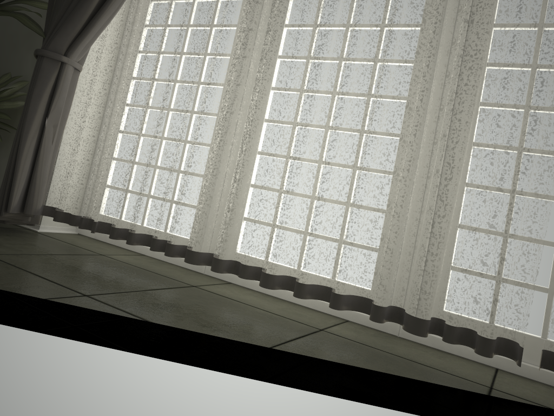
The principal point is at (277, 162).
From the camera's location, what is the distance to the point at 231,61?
2.16 m

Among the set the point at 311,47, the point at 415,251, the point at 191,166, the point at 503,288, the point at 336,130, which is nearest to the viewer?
the point at 503,288

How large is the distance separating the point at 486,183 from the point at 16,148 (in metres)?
2.13

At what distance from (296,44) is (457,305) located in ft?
3.91

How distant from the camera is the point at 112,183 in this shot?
2.41 meters

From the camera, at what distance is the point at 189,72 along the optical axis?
236 centimetres

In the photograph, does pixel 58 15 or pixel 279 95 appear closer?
pixel 279 95

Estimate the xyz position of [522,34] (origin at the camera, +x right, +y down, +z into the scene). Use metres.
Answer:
(0.83, -0.43, 1.62)

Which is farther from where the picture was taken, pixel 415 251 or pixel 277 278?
pixel 277 278

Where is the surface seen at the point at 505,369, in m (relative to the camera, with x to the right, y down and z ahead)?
(0.83, 0.75, 1.74)

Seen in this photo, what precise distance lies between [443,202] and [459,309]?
0.35 metres

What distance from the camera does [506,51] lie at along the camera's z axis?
1.63m

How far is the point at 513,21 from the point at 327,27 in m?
0.68

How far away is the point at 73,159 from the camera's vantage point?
253 centimetres

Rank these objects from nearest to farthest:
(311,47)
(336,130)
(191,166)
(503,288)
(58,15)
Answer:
(503,288) < (336,130) < (311,47) < (191,166) < (58,15)

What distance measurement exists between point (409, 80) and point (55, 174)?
6.46ft

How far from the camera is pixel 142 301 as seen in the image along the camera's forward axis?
5.41 ft

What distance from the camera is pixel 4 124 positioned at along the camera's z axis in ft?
9.09

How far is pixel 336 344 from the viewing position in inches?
64.2

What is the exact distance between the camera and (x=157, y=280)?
204cm

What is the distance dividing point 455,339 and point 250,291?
0.99 meters

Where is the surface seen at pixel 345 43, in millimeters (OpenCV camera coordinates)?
(286, -494, 1983)

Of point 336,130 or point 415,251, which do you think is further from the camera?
point 336,130
